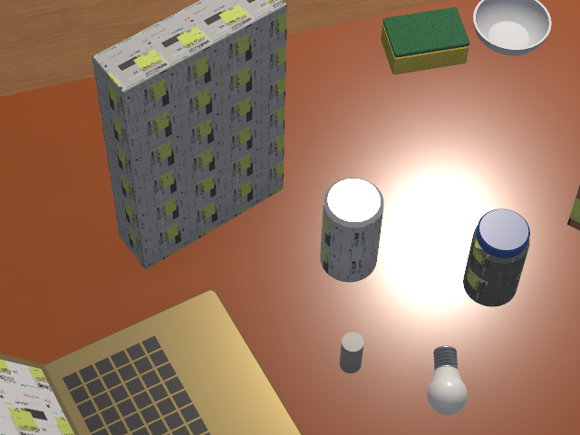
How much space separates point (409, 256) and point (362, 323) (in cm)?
10.7

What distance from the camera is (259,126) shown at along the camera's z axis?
1567 mm

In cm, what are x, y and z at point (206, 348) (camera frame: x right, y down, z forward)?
(-9.3, 14.5, 156.6)

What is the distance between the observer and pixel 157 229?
5.206 feet

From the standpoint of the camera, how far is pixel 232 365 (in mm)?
1555

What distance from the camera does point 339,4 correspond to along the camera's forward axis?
2.834 metres

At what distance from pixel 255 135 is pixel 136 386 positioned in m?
0.305

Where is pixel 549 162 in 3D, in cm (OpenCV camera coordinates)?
(31.7, -6.7, 173.1)

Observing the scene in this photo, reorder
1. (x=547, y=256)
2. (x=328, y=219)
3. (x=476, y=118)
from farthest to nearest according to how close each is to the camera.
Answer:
(x=476, y=118) → (x=547, y=256) → (x=328, y=219)

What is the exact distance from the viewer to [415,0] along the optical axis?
284.3cm

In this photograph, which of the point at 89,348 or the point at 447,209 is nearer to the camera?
the point at 89,348

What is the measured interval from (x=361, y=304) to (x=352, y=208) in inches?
5.21

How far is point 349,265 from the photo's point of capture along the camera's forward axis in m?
1.597

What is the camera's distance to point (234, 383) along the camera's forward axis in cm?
154.2

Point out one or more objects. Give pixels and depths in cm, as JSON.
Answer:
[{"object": "bowl", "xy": [512, 25], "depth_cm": 184.9}, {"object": "sponge", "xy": [424, 41], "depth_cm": 178.4}]

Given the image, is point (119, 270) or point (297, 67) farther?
point (297, 67)

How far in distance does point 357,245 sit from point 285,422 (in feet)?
0.689

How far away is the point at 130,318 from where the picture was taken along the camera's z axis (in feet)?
5.248
